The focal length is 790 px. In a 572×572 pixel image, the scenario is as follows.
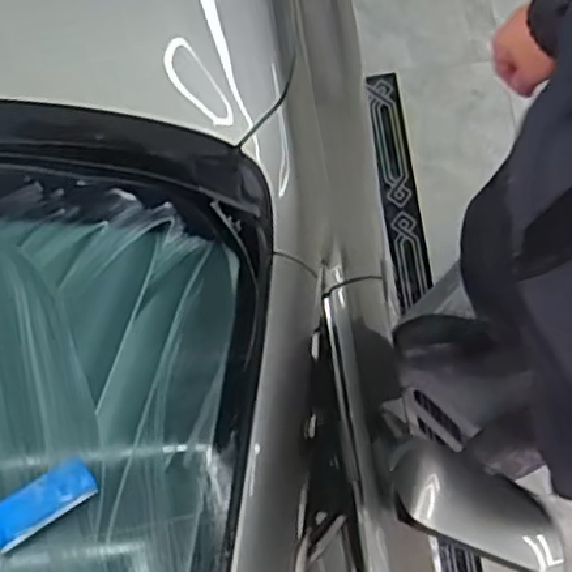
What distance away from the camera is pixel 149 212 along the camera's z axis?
1.037 m

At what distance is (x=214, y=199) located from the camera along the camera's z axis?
1053 mm

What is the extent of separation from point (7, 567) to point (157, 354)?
10.51 inches

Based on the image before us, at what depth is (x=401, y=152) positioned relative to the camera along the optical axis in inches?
83.71

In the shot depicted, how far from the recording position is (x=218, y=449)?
2.602 feet

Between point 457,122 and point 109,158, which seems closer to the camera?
point 109,158

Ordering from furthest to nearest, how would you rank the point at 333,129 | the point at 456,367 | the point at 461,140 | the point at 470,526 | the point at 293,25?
the point at 461,140, the point at 333,129, the point at 293,25, the point at 456,367, the point at 470,526

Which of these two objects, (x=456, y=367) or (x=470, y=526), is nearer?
(x=470, y=526)

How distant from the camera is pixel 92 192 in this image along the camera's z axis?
1.057 meters

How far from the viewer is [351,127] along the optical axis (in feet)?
6.511

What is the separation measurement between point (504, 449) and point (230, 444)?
2.340 feet

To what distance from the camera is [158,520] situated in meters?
0.738

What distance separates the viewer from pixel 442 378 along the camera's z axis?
1.463 m

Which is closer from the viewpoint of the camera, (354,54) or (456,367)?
(456,367)

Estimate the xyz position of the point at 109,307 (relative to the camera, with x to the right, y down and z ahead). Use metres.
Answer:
(-0.206, 0.025, 0.920)

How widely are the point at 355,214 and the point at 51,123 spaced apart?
104.9 cm

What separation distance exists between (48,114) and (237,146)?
27.1 cm

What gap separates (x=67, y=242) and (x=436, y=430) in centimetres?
97.9

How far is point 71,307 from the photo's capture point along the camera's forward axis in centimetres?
91.6

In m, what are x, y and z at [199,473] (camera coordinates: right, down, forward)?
(-0.086, 0.185, 0.774)

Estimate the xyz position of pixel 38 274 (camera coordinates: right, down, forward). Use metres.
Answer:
(-0.297, -0.013, 0.953)

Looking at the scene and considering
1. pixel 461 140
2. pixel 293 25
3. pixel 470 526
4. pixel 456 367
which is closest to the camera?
pixel 470 526

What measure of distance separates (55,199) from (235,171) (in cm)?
24.1
